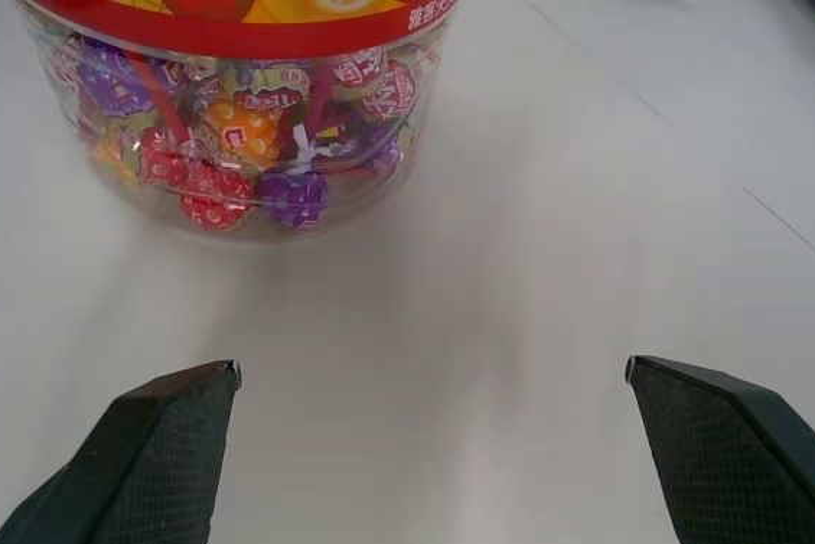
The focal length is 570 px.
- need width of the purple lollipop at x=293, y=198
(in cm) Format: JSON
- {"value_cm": 2}
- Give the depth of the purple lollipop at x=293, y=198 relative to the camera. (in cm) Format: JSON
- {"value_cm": 17}
